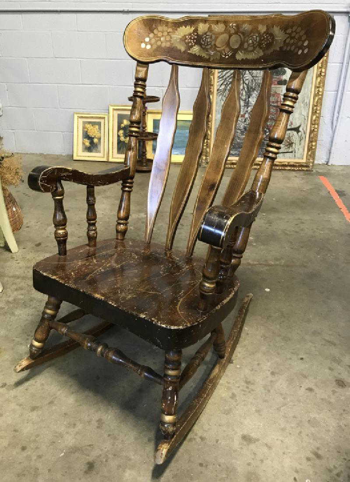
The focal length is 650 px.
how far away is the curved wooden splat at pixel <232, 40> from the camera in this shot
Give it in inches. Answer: 72 in.
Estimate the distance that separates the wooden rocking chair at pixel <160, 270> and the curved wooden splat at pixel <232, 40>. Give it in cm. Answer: 69 cm.
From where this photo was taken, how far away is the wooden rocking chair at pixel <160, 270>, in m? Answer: 1.76 m.
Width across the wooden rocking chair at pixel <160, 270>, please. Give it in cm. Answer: 59 cm.
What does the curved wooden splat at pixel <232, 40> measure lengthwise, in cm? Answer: 59 cm.
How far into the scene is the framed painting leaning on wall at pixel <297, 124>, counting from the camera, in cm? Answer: 397 cm.
